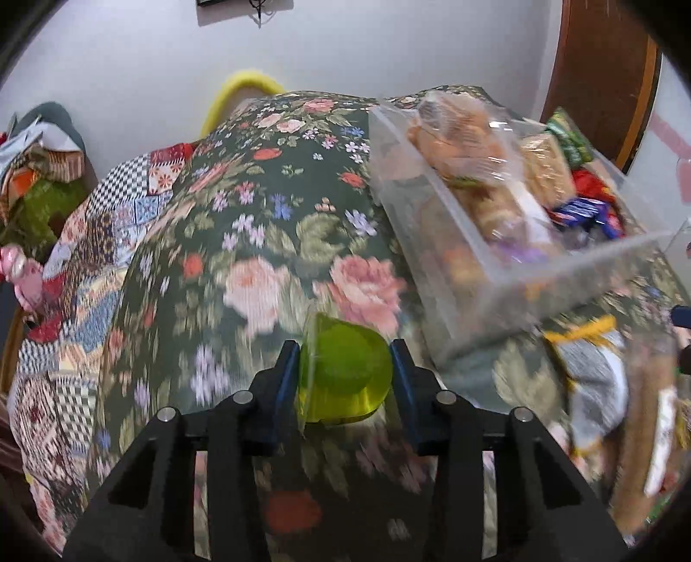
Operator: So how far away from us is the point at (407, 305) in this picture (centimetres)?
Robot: 15.7 cm.
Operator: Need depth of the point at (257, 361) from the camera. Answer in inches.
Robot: 5.2 in.
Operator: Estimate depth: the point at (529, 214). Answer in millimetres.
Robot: 105 mm.
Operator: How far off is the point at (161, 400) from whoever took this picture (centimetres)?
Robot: 10.7 cm.
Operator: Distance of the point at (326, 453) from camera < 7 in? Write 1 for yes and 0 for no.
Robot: 1
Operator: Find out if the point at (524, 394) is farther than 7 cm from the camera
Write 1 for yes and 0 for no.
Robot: 1
